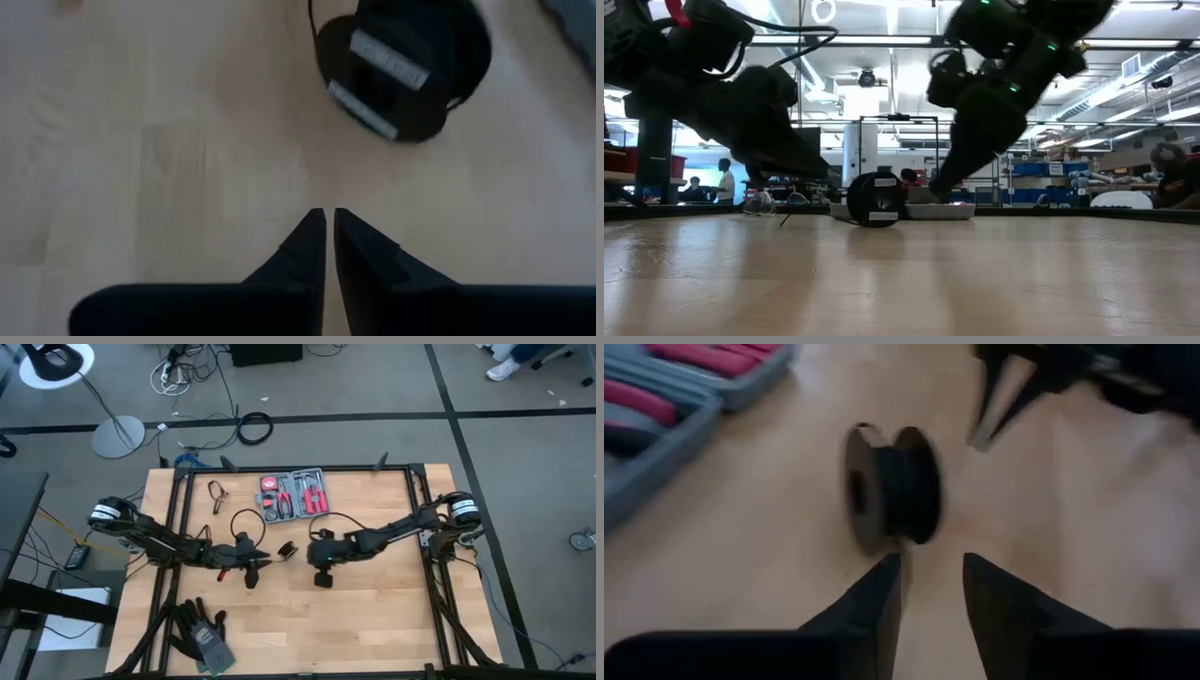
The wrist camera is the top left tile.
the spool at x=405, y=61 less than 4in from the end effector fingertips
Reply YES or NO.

YES.

